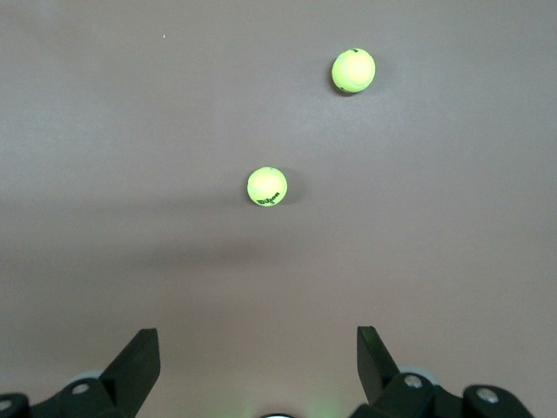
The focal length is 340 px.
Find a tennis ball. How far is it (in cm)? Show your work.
Location: (352, 71)
Edges: (353, 49), (353, 92)
Apparent size = 92 - 49 = 43 px
Physical size: about 6.5 cm
Depth = focal length * physical size / apparent size = 340 * 6.5 / 43 = 51.4 cm
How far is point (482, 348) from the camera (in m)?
0.668
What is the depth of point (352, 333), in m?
0.671
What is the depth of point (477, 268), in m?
0.636
